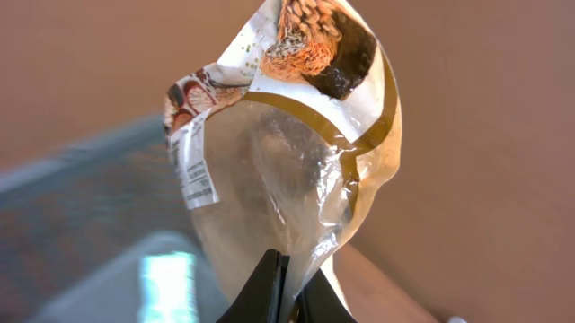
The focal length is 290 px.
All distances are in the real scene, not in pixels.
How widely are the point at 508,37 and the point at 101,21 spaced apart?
64.5cm

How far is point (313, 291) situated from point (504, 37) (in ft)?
1.624

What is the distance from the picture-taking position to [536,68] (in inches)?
15.63

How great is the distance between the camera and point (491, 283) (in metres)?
0.550

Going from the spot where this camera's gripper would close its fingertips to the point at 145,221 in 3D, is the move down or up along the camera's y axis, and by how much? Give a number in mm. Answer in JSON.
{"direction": "down", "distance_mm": 67}

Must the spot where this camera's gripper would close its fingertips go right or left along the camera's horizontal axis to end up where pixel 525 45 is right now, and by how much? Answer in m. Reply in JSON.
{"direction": "right", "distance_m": 0.324}

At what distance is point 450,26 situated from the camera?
0.441 metres

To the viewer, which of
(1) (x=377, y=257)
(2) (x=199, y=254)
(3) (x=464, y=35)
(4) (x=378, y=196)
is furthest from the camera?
(1) (x=377, y=257)

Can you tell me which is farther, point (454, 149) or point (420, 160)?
point (420, 160)

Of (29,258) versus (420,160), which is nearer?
(29,258)

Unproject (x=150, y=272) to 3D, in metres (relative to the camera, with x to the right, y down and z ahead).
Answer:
(-0.233, 0.185, 0.488)

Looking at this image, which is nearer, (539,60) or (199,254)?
(539,60)

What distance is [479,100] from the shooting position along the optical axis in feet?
1.492

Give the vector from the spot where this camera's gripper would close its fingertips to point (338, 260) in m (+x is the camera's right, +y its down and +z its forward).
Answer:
(0.115, 0.193, 0.579)

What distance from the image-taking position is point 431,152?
53.3 cm

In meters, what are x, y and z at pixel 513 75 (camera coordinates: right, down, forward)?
(0.323, -0.125, 0.415)

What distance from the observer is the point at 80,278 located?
0.442m

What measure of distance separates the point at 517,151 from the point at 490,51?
6.26 inches

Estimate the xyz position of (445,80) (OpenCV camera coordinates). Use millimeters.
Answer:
(255, -135, 474)

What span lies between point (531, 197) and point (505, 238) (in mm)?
89

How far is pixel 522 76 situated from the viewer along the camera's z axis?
0.410 m

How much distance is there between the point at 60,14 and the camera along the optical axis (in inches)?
18.79

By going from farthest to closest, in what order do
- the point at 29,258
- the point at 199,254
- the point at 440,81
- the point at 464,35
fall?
1. the point at 199,254
2. the point at 440,81
3. the point at 464,35
4. the point at 29,258

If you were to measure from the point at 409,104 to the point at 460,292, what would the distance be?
40.7 cm

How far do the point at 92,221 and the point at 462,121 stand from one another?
0.598 m

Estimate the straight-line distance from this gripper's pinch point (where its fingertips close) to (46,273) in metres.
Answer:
0.454

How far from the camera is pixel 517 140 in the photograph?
443 mm
